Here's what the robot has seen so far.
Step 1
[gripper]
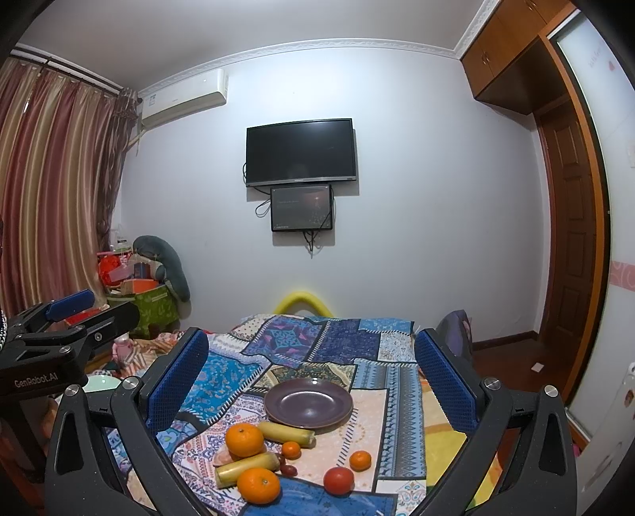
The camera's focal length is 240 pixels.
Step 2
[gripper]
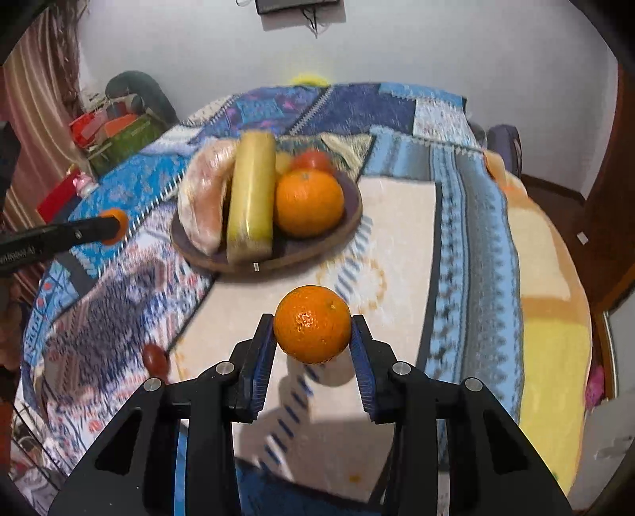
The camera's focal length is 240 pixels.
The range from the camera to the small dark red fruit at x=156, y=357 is 14 cm.
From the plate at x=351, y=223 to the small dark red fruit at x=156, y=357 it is 19 cm.
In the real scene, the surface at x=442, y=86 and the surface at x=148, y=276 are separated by 141 cm, point to point.
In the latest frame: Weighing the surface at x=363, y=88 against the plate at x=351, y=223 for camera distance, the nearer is the plate at x=351, y=223.
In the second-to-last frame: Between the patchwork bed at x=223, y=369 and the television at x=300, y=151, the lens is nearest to the patchwork bed.
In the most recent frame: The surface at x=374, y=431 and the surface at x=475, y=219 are 21 cm apart.
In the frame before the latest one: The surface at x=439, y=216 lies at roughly 149 cm from the camera.
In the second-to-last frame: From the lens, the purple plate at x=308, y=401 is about 50 cm away.
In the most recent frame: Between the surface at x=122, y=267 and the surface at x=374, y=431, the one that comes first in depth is the surface at x=374, y=431.
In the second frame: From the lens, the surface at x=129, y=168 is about 35 cm away.
